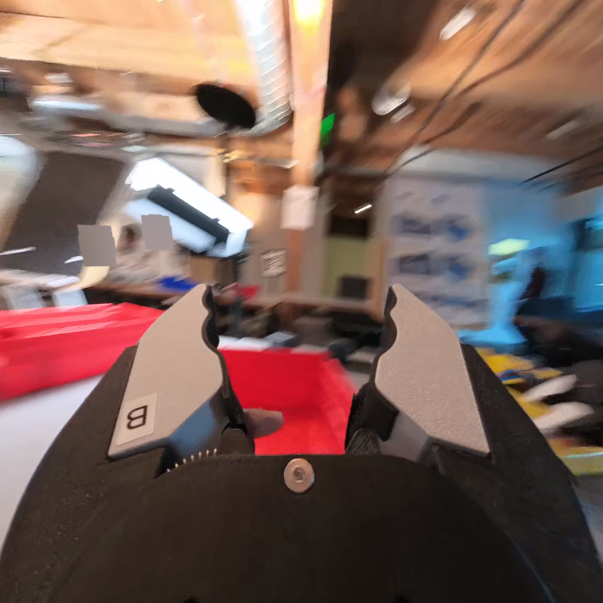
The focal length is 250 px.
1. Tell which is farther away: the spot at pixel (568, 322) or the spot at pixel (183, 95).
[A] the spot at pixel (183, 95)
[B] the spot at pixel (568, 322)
[A]
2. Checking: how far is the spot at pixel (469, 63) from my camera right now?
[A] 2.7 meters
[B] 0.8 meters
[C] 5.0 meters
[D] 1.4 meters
[A]
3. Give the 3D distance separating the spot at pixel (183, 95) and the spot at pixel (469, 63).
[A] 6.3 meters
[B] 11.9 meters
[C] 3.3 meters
[C]
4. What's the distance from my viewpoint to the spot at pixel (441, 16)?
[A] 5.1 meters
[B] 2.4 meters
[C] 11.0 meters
[B]
